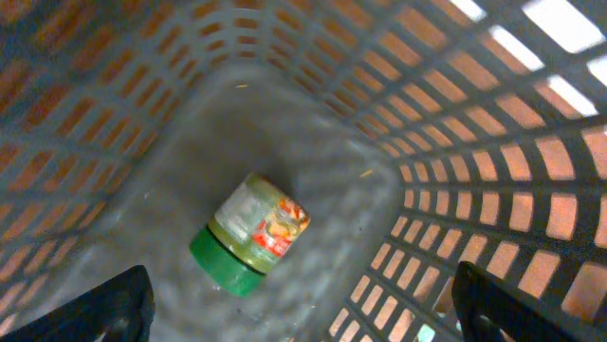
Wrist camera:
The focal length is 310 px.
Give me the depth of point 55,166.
roughly 17.8 cm

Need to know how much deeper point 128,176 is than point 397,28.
roughly 10.2 cm

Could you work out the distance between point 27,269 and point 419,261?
roughly 29.0 cm

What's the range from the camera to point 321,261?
roughly 30.6 cm

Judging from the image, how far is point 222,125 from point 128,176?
roughly 9.2 cm

